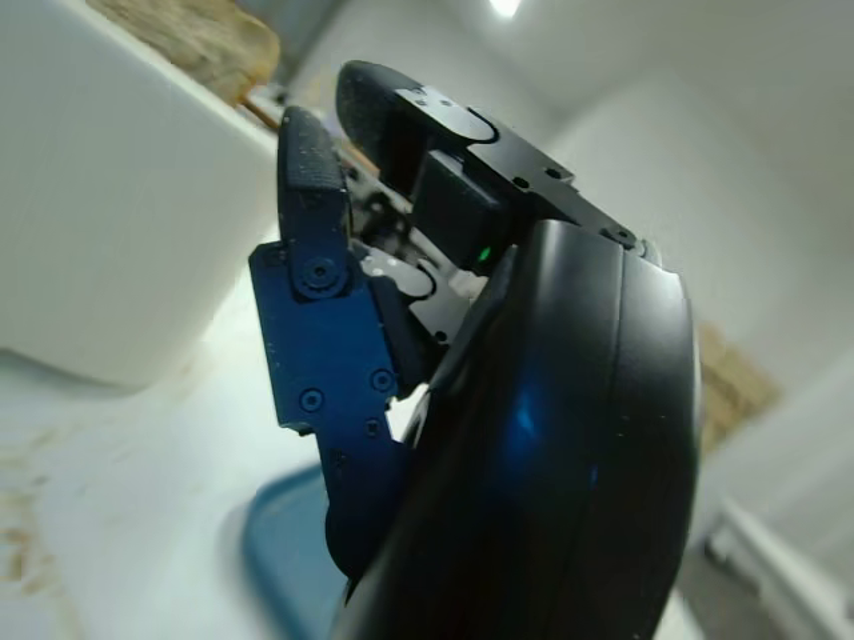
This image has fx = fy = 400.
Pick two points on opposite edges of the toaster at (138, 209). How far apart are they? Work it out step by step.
Real size ≈ 16.7 cm
Edge pixels: (138, 42), (138, 387)
Apparent size = 387 - 42 = 345 px
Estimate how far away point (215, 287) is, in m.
0.217
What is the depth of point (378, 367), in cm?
7.5
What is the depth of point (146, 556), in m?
0.164
